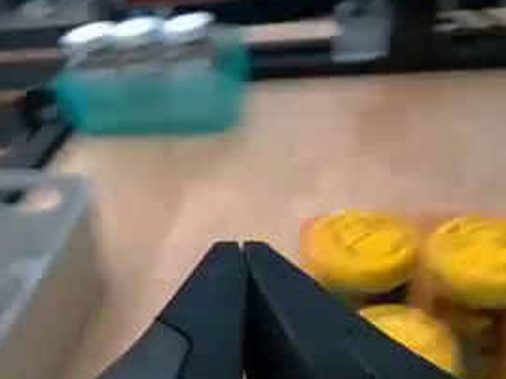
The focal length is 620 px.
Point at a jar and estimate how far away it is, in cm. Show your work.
Pixel: (484, 252)
Opposite edges: (464, 368), (494, 219)
Size in the image = √((494 - 464)² + (368 - 219)²) = 152 px
Real size ≈ 6.8 cm
Depth = focal length × real size / size in the image = 620 × 6.8 / 152 = 27.7 cm
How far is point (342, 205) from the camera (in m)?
0.493
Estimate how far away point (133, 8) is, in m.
2.491
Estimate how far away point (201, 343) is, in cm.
6.8
